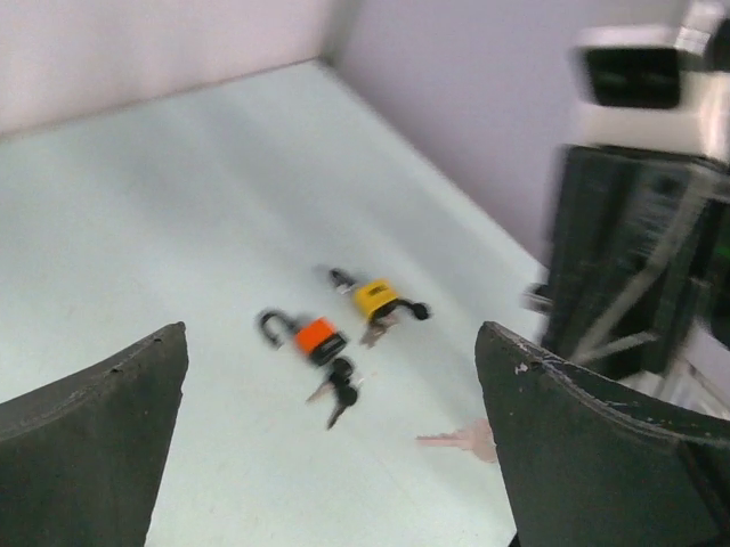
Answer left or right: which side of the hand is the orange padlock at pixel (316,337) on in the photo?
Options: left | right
left
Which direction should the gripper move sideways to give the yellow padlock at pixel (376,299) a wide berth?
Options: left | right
left
